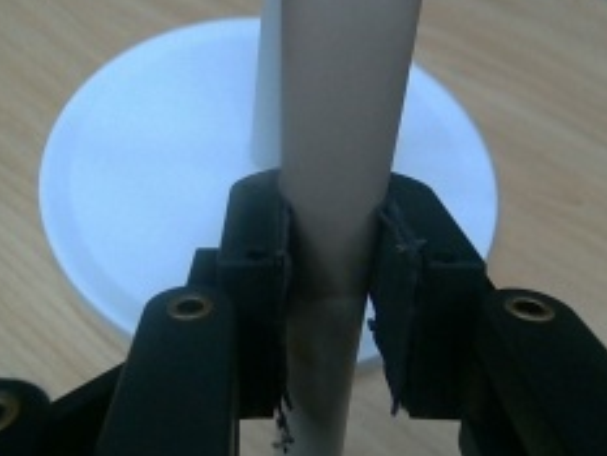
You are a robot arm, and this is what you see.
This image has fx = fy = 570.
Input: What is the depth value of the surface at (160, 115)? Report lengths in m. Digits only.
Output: 0.274
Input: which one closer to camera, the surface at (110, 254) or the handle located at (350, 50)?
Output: handle located at (350, 50)
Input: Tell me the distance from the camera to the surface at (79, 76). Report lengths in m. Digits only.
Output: 0.298
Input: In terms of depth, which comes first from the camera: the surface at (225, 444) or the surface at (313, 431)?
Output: surface at (225, 444)
